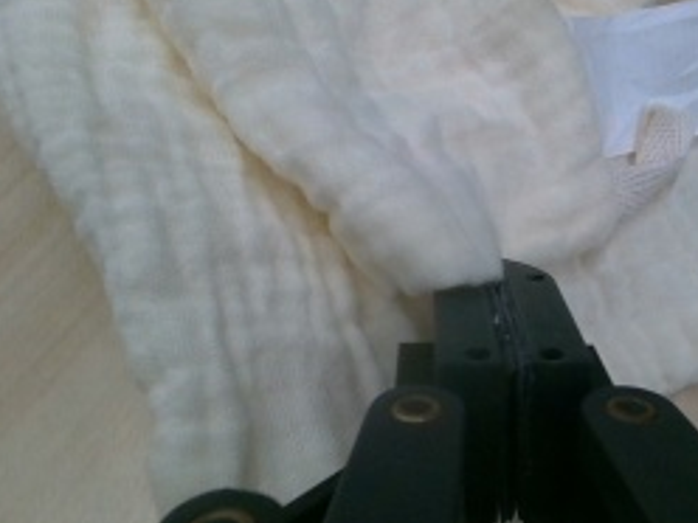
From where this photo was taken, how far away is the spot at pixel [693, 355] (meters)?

0.095 m

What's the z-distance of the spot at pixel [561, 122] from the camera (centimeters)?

12.5 cm

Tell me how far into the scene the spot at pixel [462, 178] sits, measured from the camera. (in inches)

4.6 in

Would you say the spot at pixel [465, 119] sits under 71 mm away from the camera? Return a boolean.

false

